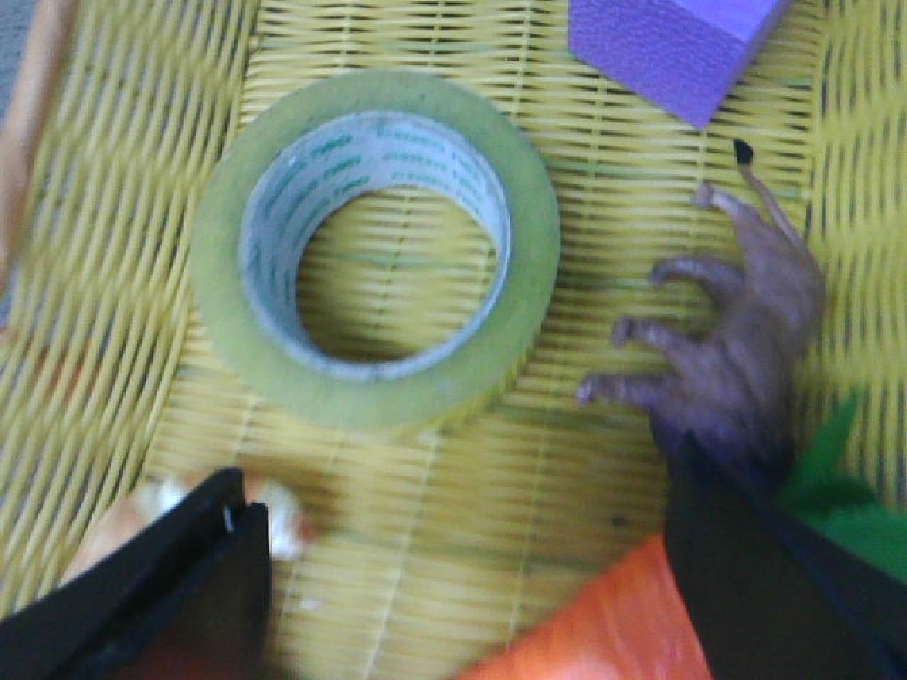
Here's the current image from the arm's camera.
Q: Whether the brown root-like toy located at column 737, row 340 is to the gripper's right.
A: Yes
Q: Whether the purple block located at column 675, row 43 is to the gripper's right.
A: Yes
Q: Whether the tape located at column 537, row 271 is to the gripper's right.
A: Yes
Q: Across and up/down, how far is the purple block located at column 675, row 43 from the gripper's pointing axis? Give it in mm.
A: 68 to the right, 76 up
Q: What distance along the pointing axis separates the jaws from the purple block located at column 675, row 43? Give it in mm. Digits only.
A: 142
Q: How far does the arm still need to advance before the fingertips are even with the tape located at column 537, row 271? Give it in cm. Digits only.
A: 9.8
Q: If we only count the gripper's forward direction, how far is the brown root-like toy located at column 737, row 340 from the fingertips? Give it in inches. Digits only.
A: 4.0
